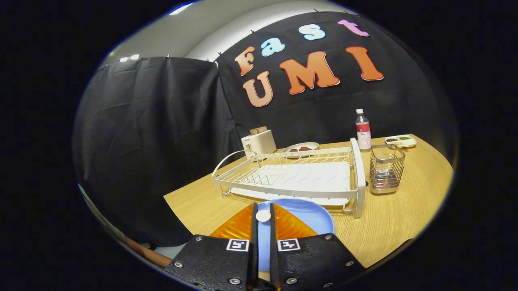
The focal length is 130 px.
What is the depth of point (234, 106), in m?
1.145
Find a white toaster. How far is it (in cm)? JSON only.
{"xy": [257, 142], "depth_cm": 68.3}
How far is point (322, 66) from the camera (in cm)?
59.1
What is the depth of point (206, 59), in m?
1.096
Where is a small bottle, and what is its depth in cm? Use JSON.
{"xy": [362, 121], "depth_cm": 39.3}
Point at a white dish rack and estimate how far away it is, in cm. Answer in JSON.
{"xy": [319, 177], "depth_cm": 35.1}
